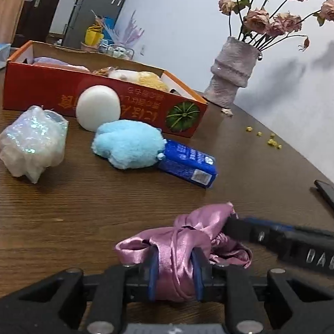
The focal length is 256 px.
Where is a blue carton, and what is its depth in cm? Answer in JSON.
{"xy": [187, 165], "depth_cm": 31.4}
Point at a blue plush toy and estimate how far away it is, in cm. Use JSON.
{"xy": [128, 145], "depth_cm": 27.7}
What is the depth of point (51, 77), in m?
0.29
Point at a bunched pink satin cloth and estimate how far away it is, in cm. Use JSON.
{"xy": [177, 254], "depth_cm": 14.2}
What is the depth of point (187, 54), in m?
1.39
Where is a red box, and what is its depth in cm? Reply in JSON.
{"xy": [140, 108], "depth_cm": 37.9}
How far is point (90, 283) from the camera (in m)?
0.09
